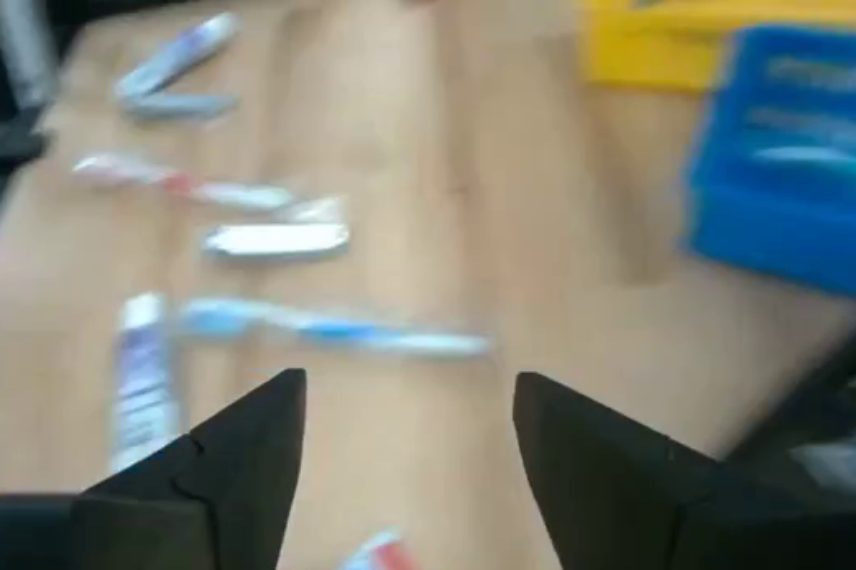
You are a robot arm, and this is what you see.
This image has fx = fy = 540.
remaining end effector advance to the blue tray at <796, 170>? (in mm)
Around 181 mm
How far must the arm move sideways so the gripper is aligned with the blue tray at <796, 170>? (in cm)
20.7 cm right
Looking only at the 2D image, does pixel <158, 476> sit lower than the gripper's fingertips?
Yes
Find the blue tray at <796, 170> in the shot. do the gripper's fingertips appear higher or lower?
Lower
